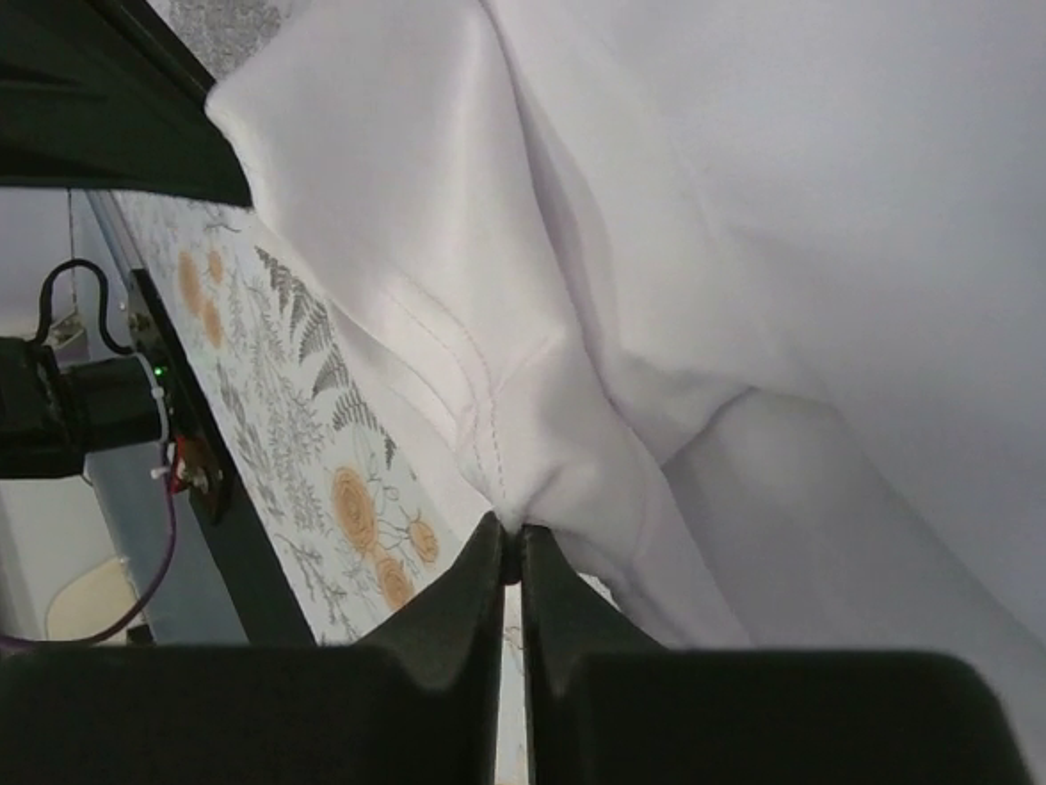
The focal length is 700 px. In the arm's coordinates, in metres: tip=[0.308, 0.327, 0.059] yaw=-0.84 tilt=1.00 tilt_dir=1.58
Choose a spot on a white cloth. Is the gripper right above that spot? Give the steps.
White cloth: pixel (584, 221)
Where the gripper would land: (645, 481)
Offset right in the image: about -0.017 m
Offset up in the image: about 0.062 m
Image right, in the arm's axes = (cos(yaw), sin(yaw)) = (cos(-0.84), sin(-0.84)) = (0.667, -0.745)
Image up, in the arm's axes = (-sin(yaw), cos(yaw)) = (0.745, 0.667)
Move = offset right * image right + offset up * image up = -0.017 * (0.667, -0.745) + 0.062 * (0.745, 0.667) = (0.035, 0.054) m
Target = tip + move = (0.308, 0.327) + (0.035, 0.054) = (0.343, 0.381) m
Length of the move = sqrt(0.035^2 + 0.054^2) = 0.064 m
Lined up (within 0.02 m)? 0.064 >= 0.02, so no
